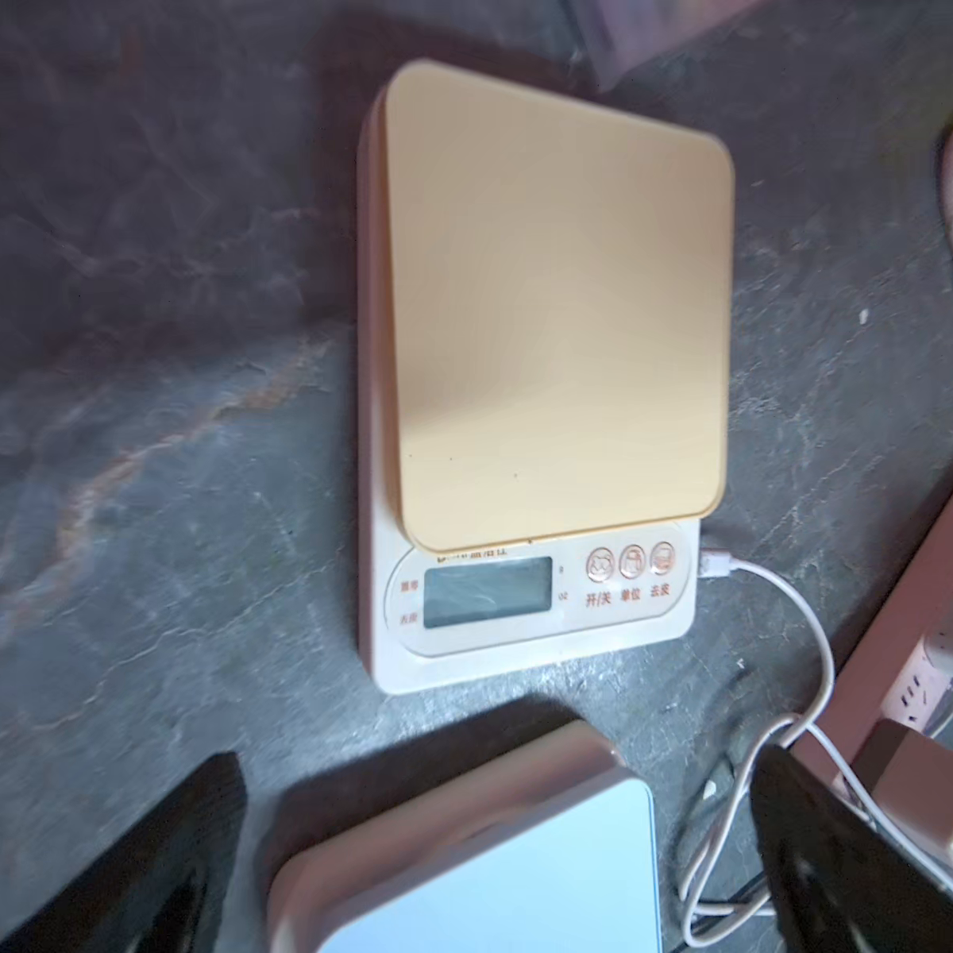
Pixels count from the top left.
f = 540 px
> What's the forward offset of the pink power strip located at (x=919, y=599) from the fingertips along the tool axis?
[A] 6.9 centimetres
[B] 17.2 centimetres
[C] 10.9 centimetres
B
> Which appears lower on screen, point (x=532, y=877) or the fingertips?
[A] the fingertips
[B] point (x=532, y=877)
B
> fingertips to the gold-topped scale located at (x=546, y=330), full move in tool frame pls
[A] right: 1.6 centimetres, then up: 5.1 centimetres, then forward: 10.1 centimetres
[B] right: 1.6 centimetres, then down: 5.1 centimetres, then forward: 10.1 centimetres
A
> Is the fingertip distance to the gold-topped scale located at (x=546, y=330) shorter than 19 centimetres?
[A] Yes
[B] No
A
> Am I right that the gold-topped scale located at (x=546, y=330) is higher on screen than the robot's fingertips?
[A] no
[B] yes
B
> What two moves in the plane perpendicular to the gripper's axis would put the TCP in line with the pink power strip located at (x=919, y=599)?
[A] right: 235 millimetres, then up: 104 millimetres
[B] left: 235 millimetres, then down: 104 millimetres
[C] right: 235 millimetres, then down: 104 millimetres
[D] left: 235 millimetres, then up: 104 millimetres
C
